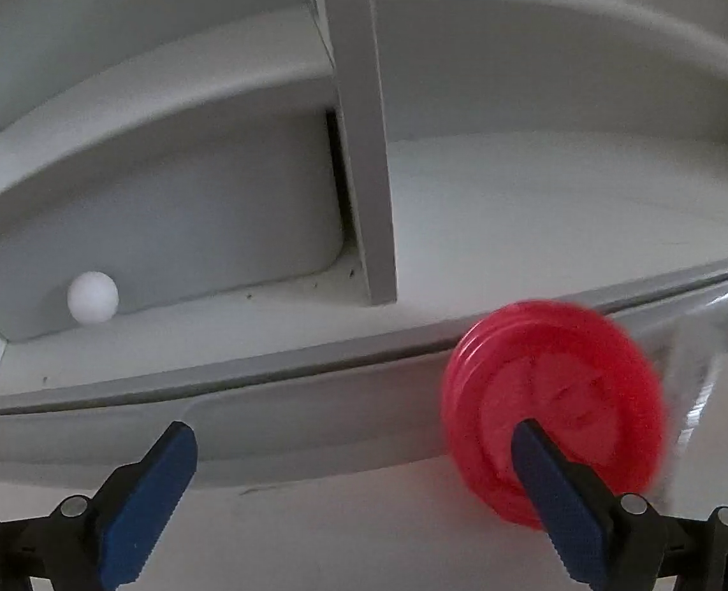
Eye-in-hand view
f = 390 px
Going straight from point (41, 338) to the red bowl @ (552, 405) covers 11.4 in.
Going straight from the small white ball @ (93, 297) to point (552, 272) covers 8.6 in.
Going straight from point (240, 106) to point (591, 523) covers 5.6 in.
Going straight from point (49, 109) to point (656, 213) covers 16.0 in.
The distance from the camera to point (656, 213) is 8.4 in.
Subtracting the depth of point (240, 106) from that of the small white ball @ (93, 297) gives 1.4 in.
